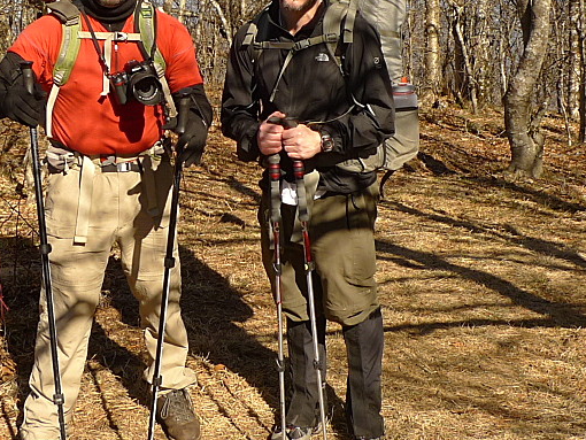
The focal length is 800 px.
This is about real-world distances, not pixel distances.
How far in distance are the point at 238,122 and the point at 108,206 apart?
0.71 meters

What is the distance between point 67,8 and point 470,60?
13.7 meters

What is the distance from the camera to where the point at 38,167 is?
11.0ft

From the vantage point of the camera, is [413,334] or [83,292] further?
[413,334]

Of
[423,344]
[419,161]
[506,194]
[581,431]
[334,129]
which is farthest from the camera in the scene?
[419,161]

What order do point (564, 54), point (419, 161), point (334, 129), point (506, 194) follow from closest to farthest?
point (334, 129)
point (506, 194)
point (419, 161)
point (564, 54)

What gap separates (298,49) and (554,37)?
1618cm

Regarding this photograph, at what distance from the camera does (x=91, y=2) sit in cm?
351

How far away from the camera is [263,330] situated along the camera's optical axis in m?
5.69

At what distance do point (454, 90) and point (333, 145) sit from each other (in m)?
14.8

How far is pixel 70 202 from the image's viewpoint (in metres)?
3.60

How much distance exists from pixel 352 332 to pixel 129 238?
45.1 inches

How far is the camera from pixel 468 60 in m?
15.3

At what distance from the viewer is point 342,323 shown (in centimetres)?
368

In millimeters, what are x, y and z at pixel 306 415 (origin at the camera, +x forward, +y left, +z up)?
(3984, -66, -954)

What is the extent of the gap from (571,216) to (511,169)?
2022 mm

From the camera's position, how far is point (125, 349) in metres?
5.26

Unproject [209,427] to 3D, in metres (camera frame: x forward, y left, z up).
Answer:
(4.23, 0.43, -1.07)

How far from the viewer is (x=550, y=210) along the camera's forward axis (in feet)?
30.5

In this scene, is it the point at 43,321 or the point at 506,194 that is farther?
the point at 506,194

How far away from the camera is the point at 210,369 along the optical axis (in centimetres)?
495

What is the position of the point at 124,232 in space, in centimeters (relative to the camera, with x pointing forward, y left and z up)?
(378, 79, -6)

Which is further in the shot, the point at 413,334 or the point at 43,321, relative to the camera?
the point at 413,334
